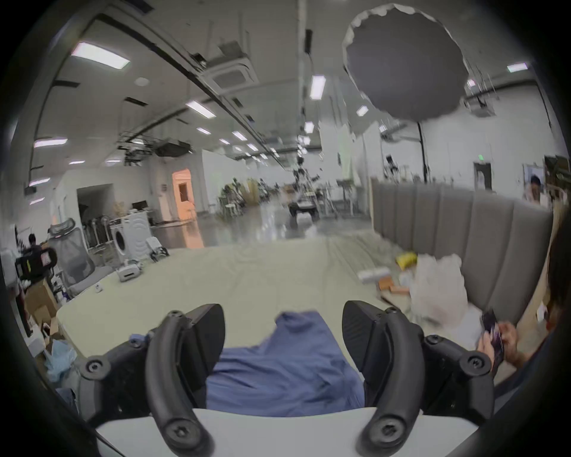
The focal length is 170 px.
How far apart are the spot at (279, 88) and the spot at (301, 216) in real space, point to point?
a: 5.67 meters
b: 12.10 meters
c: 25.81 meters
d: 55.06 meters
a: 5.67 meters

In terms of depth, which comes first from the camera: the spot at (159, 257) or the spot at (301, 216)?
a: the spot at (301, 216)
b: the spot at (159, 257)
b: the spot at (159, 257)

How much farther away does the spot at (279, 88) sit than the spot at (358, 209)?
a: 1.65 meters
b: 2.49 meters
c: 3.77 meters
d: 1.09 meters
d: 1.09 meters

